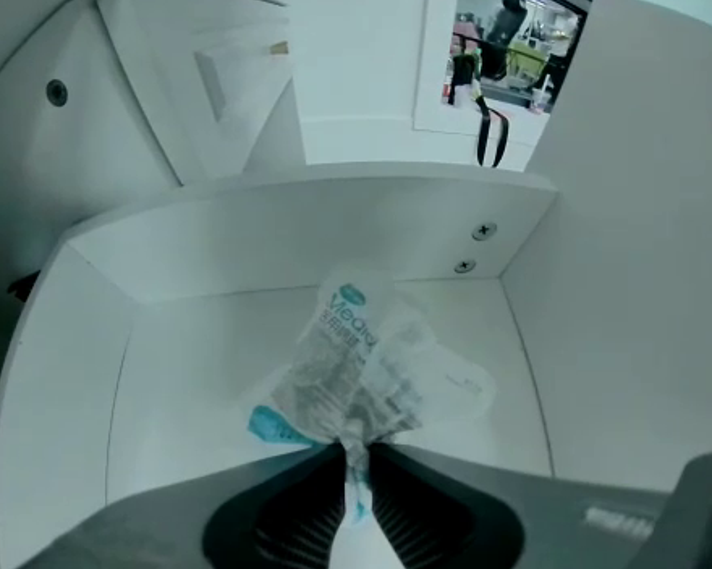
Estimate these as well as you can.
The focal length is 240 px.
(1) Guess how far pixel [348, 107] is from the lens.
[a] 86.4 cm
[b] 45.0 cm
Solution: a
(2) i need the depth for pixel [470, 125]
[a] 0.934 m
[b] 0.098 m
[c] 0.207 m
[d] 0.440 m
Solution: a
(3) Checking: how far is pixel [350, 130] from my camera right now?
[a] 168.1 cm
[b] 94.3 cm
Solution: b
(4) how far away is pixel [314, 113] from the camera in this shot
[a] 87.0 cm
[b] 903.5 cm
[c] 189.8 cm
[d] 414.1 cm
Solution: a
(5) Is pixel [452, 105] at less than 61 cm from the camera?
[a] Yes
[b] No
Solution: b
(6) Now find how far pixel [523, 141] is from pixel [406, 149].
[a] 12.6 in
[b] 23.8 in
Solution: b
